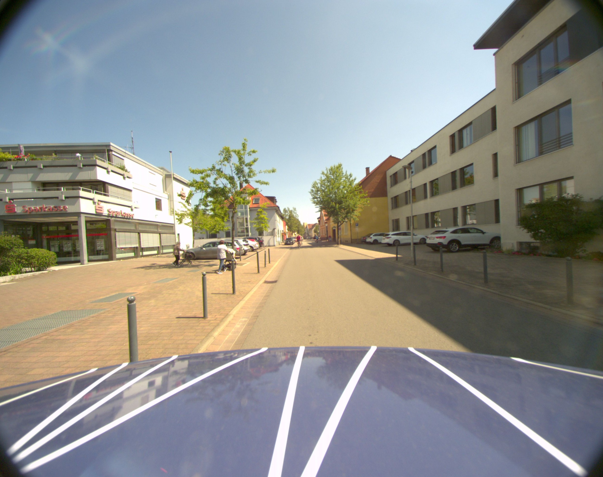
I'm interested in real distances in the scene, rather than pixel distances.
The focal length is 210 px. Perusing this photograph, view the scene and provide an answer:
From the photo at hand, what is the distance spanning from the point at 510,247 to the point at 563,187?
3.48 m

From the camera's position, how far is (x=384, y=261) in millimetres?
12108

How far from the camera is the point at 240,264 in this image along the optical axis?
13.6m

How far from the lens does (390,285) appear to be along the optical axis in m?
6.73

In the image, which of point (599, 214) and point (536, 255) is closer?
point (599, 214)

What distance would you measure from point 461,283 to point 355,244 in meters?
23.5

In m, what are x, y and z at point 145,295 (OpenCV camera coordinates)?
(-4.90, 1.70, 6.62)

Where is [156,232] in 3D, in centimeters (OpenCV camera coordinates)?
(-1483, -82, 2145)

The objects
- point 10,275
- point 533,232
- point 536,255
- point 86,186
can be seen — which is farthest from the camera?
point 86,186

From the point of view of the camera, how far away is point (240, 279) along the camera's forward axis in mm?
8799

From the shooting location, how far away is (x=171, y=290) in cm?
720

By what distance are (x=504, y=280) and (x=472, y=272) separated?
1308 millimetres

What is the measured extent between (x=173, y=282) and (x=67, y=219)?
42.3 ft

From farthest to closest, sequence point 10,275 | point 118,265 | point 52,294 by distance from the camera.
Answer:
point 118,265
point 10,275
point 52,294

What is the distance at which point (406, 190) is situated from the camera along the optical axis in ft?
89.2

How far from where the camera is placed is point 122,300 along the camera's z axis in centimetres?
609

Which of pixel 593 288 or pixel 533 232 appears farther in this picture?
pixel 533 232

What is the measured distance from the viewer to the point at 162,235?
22.5m

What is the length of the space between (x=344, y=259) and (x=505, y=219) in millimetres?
9195

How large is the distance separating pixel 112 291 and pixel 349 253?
15.7 meters

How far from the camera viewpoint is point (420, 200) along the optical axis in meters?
24.3

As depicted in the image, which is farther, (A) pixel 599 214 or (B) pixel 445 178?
(B) pixel 445 178

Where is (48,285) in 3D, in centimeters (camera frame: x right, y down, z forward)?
(-1064, 185, 887)
